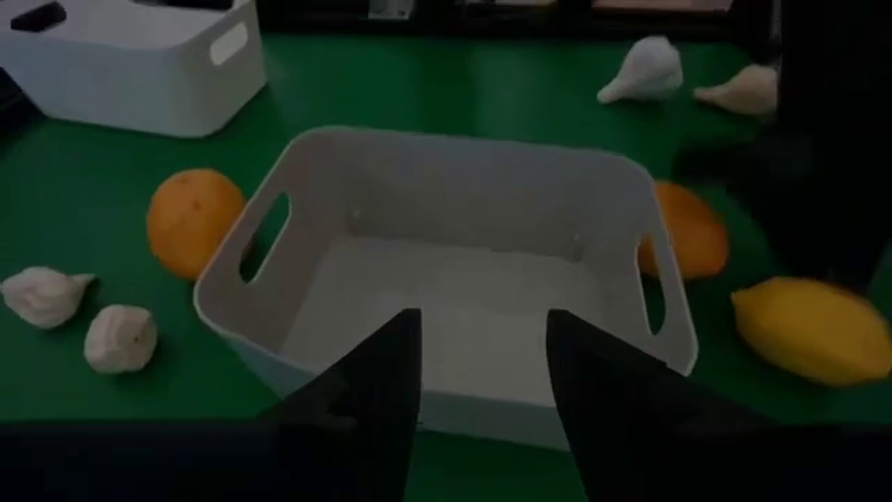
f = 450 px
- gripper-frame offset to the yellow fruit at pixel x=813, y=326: right: 17.6 cm, then down: 5.7 cm, then forward: 10.6 cm
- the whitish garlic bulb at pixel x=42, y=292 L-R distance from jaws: left: 24.1 cm
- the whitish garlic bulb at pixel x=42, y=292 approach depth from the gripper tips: 13.3 cm
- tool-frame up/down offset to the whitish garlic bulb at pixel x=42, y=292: down: 5.1 cm
